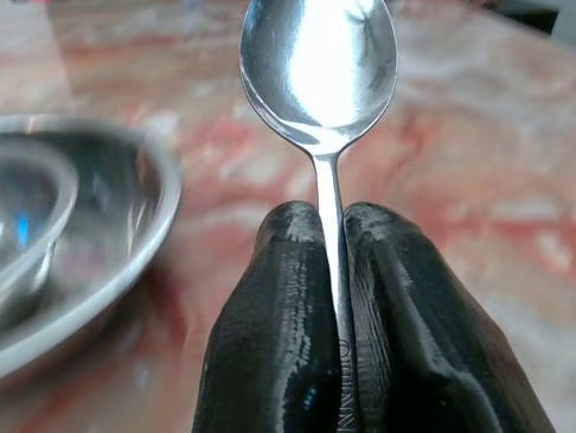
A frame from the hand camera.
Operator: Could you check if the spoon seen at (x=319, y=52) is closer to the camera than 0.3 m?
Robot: yep
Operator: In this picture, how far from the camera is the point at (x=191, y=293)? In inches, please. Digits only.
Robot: 7.3
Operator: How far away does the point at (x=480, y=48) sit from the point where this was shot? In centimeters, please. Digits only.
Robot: 47.9
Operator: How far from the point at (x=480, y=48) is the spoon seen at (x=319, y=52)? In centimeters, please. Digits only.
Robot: 41.3
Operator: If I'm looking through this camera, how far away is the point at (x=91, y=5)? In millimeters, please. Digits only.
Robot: 705
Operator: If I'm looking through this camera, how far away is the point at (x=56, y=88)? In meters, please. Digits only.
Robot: 0.386
